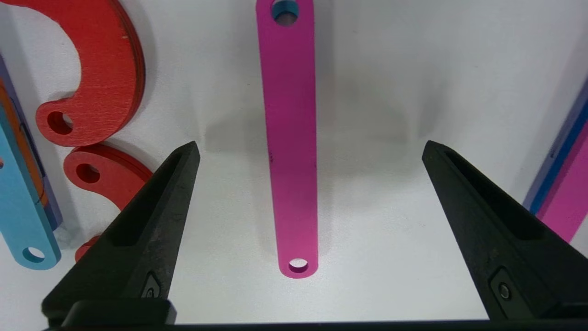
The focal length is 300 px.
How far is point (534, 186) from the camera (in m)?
0.14
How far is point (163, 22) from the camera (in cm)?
11.0
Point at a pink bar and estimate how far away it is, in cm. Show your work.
Location: (291, 138)
Opposite edges: (266, 139), (316, 137)
Size in pixels = sqrt((316 - 266)^2 + (139 - 137)^2) = 50 px
True size ≈ 2.0 cm
Distance = focal length * true size / size in pixels = 300 * 2.0 / 50 = 12.0 cm
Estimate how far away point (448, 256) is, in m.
0.16
